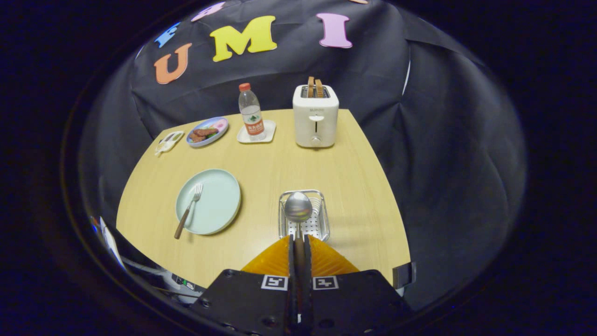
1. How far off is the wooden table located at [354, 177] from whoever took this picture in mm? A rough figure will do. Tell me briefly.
Close to 377 mm.
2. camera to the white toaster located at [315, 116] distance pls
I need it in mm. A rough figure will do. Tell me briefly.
About 358 mm.
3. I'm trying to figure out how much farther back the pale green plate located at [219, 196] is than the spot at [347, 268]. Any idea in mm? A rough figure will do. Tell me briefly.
272 mm farther.
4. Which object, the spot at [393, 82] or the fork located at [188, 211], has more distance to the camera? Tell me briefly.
the spot at [393, 82]
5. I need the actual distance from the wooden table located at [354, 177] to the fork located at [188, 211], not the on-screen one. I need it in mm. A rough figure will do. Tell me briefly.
That's roughly 445 mm.
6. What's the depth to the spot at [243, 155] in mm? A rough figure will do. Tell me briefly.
456 mm.
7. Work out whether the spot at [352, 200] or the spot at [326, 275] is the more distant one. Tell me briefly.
It's the spot at [352, 200].
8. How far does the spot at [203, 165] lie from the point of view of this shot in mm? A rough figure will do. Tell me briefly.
Roughly 431 mm from the viewpoint.
